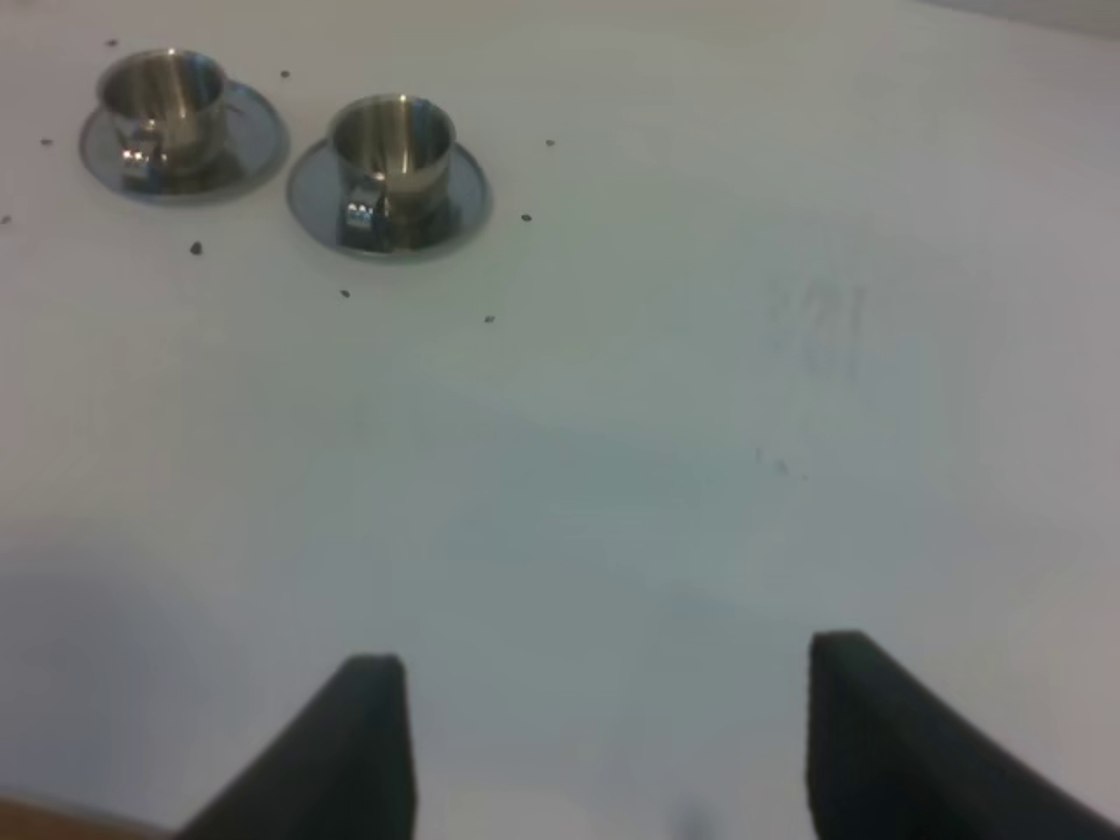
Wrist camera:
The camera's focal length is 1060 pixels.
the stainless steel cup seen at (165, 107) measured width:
5 centimetres
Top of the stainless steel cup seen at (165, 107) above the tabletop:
5 centimetres
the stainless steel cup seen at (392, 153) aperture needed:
6 centimetres
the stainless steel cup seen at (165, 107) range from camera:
54 centimetres
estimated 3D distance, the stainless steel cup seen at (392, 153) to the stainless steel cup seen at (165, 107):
12 centimetres
